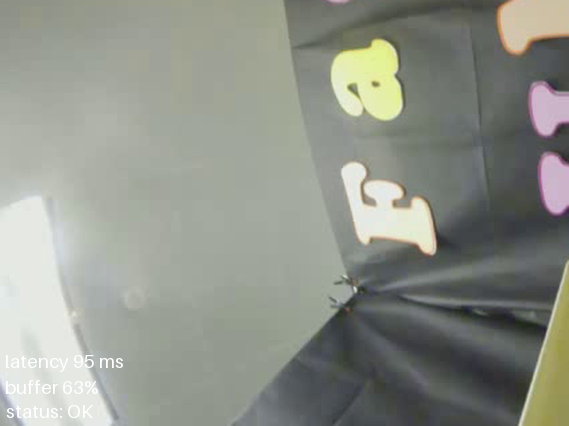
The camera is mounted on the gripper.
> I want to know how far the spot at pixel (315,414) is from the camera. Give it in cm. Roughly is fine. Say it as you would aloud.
One hundred centimetres
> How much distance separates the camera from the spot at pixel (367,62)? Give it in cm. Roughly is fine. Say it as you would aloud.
One hundred seven centimetres
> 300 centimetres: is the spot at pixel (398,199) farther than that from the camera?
Nope
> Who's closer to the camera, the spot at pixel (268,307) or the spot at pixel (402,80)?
The spot at pixel (402,80)
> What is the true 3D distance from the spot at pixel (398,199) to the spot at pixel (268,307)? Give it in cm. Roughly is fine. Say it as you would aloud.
Sixty-eight centimetres
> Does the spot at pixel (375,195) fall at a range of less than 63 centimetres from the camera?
Nope
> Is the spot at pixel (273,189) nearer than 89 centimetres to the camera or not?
Nope
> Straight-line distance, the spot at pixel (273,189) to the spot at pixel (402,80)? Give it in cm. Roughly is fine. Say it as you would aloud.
Sixty-two centimetres
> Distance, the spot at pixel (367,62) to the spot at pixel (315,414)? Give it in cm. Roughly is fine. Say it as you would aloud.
One hundred one centimetres
